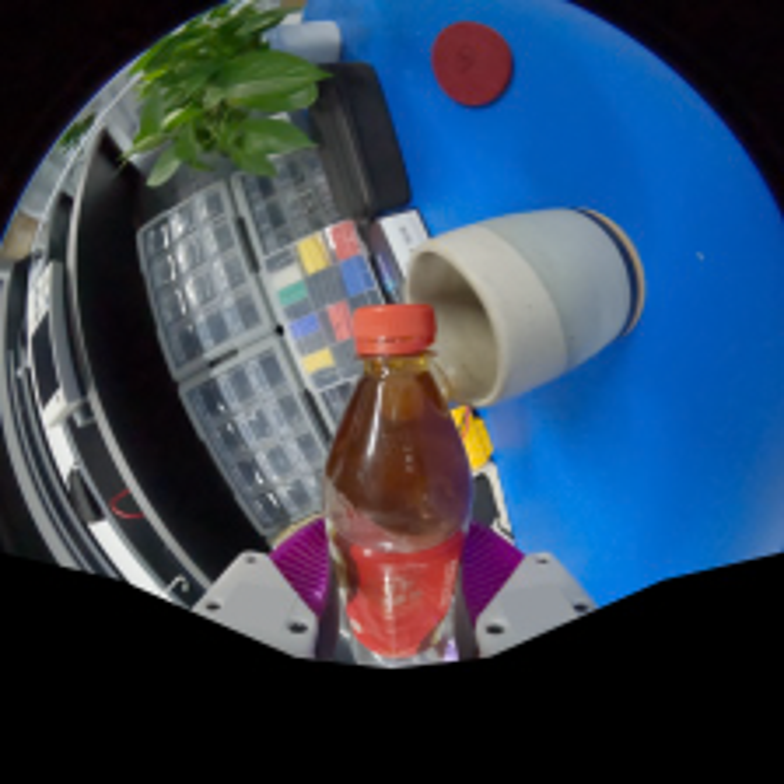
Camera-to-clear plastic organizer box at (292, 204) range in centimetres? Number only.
38.1
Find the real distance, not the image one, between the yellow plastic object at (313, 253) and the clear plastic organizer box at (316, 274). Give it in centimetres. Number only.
2.8
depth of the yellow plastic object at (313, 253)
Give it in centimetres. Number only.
34.5
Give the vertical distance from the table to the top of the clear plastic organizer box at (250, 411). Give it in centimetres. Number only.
36.4
